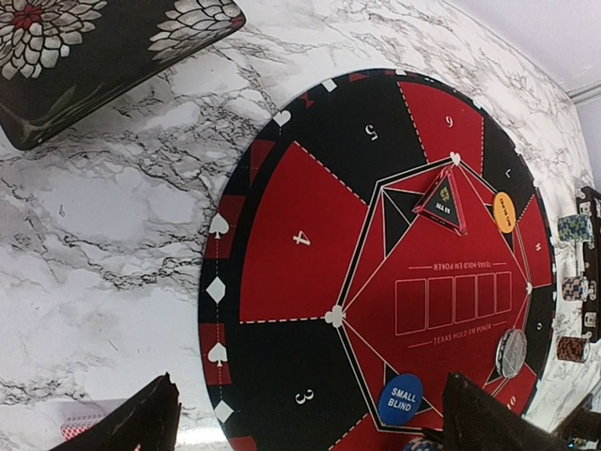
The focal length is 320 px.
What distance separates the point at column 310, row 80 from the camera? It's 24.8 cm away.
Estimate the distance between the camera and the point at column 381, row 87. It's 27.6 cm away.
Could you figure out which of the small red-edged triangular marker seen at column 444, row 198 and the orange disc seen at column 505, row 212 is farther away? It's the orange disc.
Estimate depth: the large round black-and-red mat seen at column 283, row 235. The camera is 21.9 cm from the large round black-and-red mat seen at column 283, row 235.
